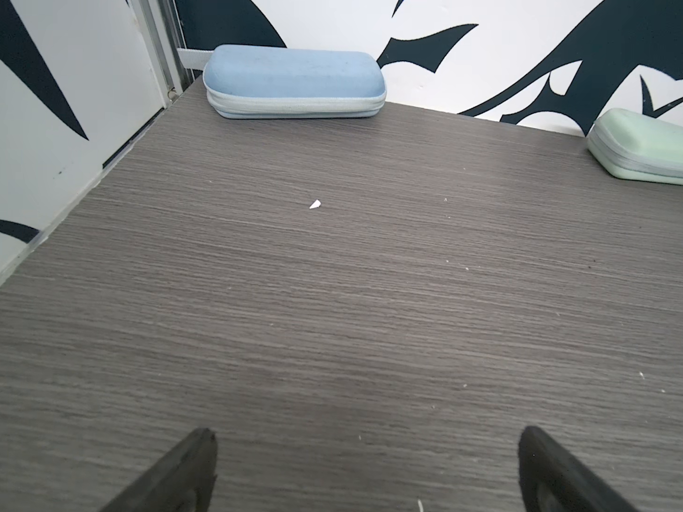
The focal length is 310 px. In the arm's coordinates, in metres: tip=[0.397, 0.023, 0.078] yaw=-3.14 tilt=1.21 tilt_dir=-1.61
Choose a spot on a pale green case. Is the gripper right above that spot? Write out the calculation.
Pale green case: at (643, 148)
Spot straight below the gripper: (344, 490)
Offset right in the picture ≈ 0.282 m
Offset up in the picture ≈ 0.259 m
Picture right, in the arm's axes = (cos(yaw), sin(yaw)) = (cos(-3.14), sin(-3.14)) = (-1.000, -0.002)
Picture up, in the arm's axes = (-sin(yaw), cos(yaw)) = (0.002, -1.000)
Move = offset right × picture right + offset up × picture up = 0.282 × (-1.000, -0.002) + 0.259 × (0.002, -1.000) = (-0.281, -0.260) m
Target = tip + move = (0.397, 0.023) + (-0.281, -0.260) = (0.116, -0.237) m
Distance to move = √((-0.281)² + (-0.260)²) = 0.383 m
Lined up (within 0.02 m)? 0.383 ≥ 0.02, so no
